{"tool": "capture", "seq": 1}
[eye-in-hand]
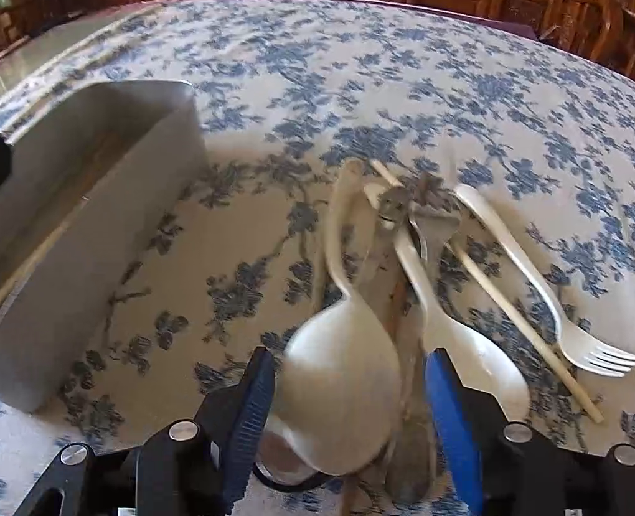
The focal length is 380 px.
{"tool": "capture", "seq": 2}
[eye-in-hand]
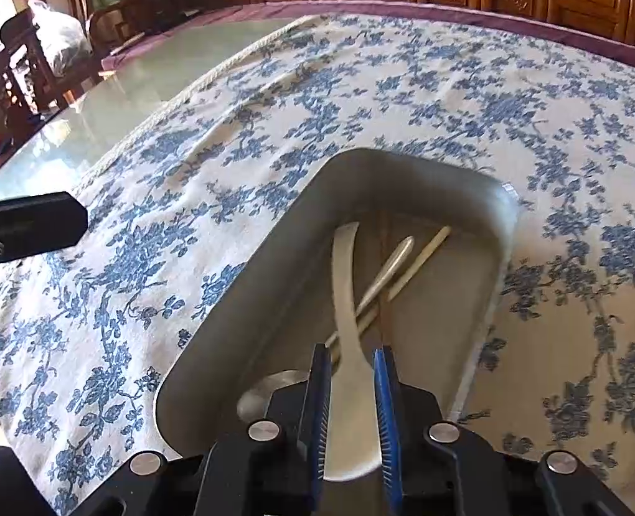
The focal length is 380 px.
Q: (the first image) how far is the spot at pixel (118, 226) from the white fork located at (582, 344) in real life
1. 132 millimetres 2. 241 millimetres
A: 2
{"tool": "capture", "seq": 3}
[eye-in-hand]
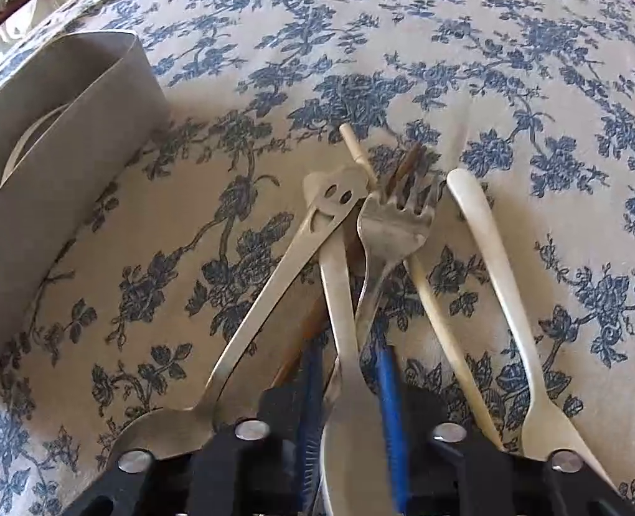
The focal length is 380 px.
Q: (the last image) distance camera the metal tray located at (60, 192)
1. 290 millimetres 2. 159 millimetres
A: 2
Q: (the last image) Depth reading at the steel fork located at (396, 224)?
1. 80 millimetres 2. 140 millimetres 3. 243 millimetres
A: 2
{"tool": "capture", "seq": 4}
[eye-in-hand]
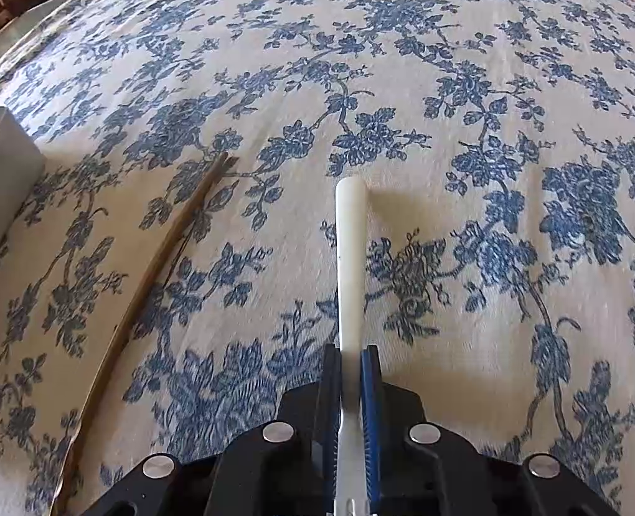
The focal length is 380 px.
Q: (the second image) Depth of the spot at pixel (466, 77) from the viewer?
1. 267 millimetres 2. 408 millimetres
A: 2
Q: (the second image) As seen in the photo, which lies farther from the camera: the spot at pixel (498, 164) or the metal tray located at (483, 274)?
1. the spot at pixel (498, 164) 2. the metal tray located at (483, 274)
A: 1
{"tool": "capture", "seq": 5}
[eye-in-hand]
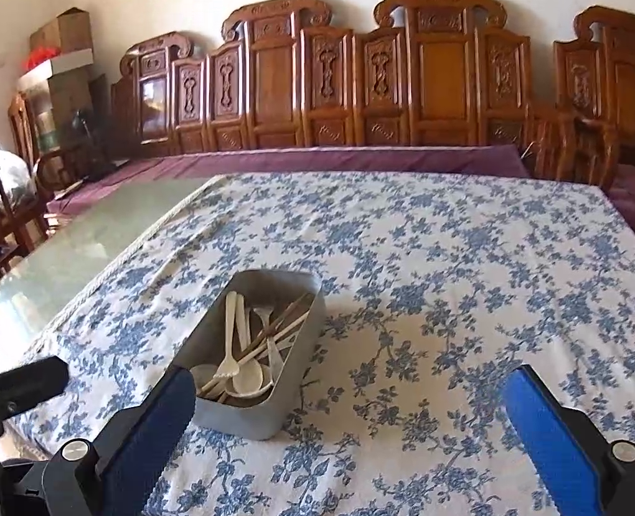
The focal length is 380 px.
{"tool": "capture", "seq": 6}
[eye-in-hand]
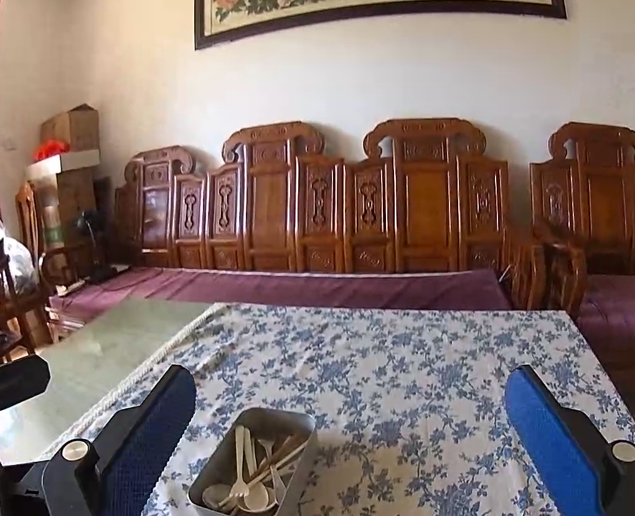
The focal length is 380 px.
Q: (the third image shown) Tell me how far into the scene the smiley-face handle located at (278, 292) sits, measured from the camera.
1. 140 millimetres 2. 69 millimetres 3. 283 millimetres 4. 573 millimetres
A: 1
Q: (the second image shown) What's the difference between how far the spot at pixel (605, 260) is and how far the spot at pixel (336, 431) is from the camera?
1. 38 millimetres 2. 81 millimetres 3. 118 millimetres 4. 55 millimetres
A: 1
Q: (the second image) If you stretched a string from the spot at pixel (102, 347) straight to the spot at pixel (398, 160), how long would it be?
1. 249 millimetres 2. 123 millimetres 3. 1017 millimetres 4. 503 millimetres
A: 1
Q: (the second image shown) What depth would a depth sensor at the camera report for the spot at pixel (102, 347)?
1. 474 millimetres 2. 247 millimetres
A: 2
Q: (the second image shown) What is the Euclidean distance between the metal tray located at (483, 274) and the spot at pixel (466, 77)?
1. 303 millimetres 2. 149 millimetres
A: 1
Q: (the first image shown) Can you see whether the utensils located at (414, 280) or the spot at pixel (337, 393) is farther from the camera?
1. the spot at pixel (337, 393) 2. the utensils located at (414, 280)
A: 2
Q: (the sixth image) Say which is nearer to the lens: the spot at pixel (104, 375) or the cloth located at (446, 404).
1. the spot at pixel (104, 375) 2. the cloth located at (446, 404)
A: 2
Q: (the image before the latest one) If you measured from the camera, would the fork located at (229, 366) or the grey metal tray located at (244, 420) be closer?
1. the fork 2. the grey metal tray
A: 2
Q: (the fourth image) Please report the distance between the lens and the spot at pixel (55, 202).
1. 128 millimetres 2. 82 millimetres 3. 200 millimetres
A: 3
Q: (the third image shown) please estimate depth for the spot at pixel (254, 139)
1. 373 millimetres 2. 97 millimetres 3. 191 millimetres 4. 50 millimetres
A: 3
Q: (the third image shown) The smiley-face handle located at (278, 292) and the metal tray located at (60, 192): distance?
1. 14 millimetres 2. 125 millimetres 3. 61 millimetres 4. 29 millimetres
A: 2
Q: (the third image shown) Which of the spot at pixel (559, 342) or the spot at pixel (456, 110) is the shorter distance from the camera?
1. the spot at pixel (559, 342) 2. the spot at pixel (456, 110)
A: 1
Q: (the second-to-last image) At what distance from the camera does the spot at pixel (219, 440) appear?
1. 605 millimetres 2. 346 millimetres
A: 2
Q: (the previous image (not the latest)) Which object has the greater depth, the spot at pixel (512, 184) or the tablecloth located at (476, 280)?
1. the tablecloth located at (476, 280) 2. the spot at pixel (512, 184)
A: 2
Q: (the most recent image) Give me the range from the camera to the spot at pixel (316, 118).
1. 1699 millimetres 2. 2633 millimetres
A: 1
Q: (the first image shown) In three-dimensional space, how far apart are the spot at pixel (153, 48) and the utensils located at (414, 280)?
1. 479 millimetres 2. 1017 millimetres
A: 1
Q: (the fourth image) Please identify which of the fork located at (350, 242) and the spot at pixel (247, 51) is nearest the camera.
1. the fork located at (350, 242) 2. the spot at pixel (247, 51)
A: 1
